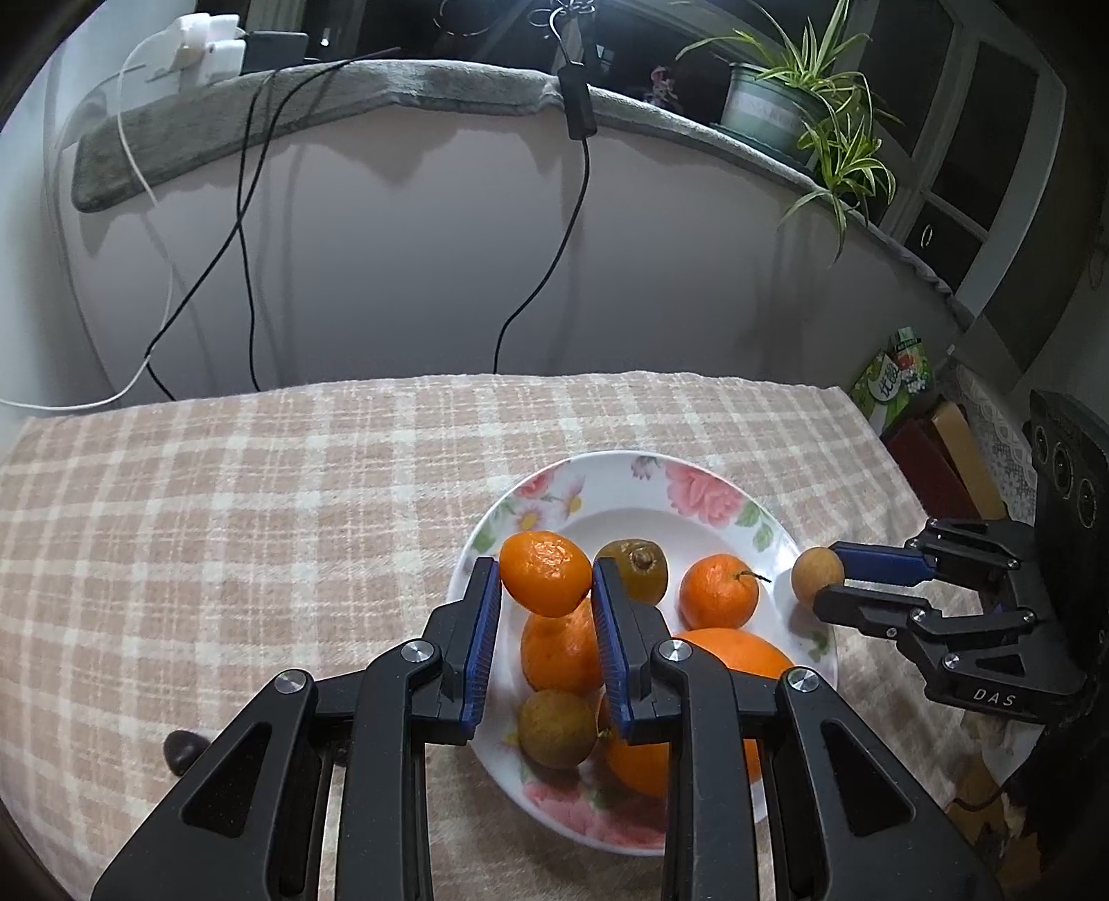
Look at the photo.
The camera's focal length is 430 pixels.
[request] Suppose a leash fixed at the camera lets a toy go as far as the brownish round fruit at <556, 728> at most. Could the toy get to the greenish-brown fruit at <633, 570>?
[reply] no
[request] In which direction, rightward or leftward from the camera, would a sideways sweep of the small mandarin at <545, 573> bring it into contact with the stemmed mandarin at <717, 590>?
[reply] rightward
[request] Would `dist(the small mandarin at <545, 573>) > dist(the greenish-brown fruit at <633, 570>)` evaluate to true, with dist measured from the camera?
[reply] no
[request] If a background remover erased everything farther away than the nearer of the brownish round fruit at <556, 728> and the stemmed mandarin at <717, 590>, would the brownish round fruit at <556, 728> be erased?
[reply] no
